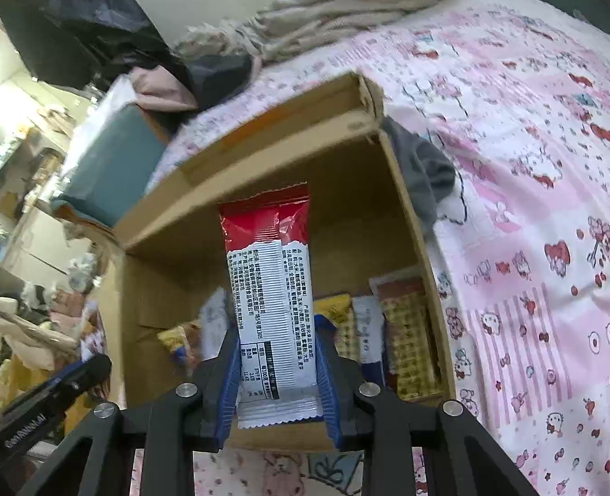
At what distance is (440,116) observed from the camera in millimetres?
313

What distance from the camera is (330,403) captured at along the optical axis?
0.077 meters

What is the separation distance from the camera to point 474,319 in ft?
0.650

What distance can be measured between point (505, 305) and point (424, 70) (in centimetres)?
39.7

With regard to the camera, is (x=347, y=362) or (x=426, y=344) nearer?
(x=347, y=362)

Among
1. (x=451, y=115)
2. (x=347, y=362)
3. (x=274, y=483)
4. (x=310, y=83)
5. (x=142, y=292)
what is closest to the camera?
(x=347, y=362)

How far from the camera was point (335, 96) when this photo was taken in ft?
0.999

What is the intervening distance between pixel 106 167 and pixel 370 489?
71.6 centimetres

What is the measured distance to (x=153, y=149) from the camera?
0.719 meters

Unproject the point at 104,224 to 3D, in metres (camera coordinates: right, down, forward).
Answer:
(-0.427, -0.057, 0.489)

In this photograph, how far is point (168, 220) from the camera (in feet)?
0.754

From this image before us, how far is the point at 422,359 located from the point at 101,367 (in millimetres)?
233

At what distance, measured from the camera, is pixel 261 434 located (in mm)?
165

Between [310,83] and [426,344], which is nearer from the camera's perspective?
[426,344]

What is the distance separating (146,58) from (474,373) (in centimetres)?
118.3

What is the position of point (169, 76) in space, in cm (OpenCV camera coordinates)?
(-46.0, -62.2, 77.6)

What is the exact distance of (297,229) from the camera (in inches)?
4.67

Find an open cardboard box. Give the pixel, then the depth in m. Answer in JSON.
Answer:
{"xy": [408, 218], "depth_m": 0.146}

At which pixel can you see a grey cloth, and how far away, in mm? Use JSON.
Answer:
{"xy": [426, 173], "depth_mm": 254}
